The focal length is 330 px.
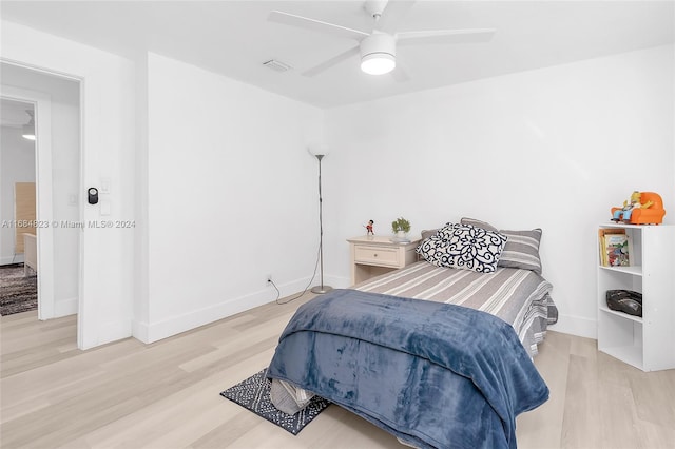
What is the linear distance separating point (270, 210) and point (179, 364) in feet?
6.14

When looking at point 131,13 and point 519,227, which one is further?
point 519,227

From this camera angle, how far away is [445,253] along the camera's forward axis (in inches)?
114

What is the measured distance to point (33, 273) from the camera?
5.32 meters

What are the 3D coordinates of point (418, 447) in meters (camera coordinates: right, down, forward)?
(0.33, 0.92, 1.38)

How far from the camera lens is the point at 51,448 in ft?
5.22

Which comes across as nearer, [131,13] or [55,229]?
[131,13]

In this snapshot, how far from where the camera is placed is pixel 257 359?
246 centimetres

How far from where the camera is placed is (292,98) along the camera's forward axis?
399 cm

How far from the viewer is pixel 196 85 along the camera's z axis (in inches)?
119

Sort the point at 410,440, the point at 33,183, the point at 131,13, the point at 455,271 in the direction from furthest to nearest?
the point at 33,183 → the point at 455,271 → the point at 131,13 → the point at 410,440

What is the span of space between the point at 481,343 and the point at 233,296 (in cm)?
261

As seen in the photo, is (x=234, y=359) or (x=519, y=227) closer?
(x=234, y=359)

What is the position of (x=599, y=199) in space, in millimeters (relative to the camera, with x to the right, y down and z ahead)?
(2172, -205, 2775)

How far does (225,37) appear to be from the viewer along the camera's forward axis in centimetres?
245

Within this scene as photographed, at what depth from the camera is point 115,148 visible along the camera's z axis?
9.21 feet

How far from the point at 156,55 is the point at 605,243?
3827 millimetres

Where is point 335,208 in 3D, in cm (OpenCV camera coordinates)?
(-2, -22, 444)

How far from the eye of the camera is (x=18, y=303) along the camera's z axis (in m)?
3.92

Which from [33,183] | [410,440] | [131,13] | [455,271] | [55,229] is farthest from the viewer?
[33,183]

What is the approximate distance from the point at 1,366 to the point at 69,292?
4.07ft

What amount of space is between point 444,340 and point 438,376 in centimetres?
15

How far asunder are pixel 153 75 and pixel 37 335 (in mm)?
2492
